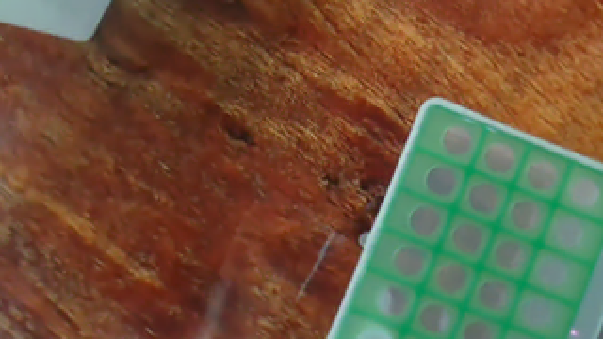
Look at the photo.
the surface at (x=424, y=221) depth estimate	326 millimeters.
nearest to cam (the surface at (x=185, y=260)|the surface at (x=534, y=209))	The surface at (x=534, y=209).
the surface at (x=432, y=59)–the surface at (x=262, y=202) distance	120 millimeters.
